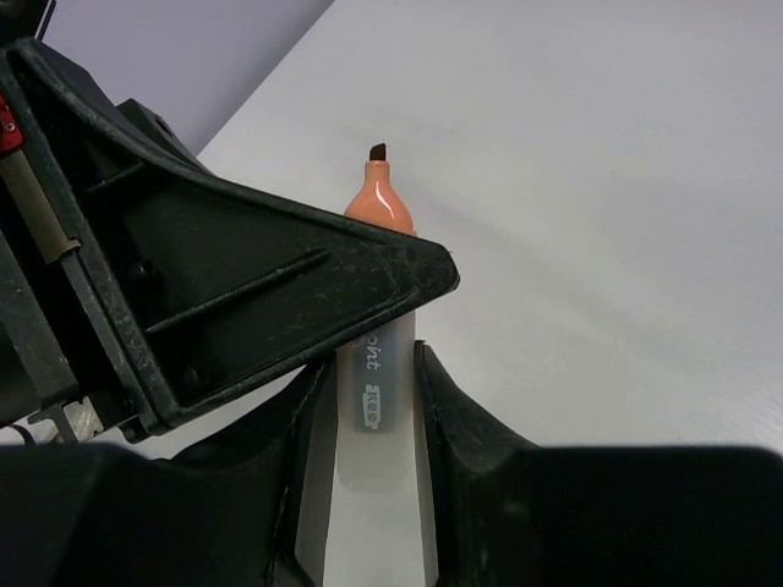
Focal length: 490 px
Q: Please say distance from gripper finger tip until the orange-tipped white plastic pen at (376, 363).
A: 0.2cm
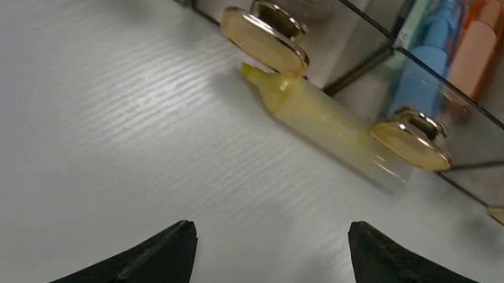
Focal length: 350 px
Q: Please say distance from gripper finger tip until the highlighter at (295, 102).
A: 5.8cm
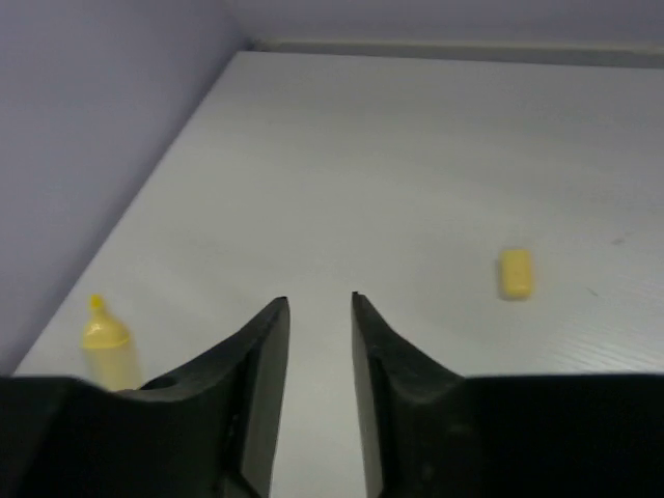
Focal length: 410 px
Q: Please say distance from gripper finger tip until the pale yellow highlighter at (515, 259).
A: 26.4cm
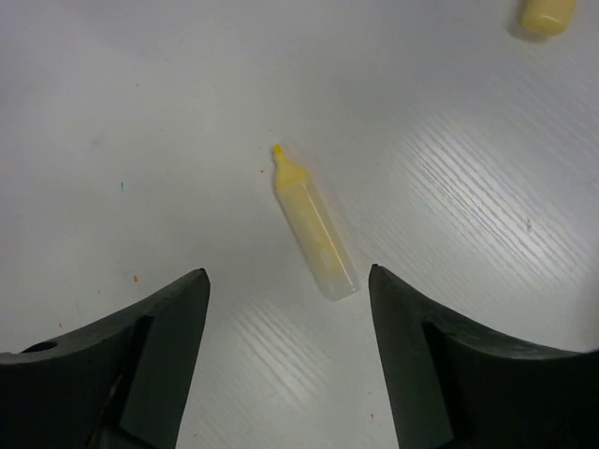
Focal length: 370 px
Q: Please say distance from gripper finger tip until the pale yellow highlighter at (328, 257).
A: 8.7cm
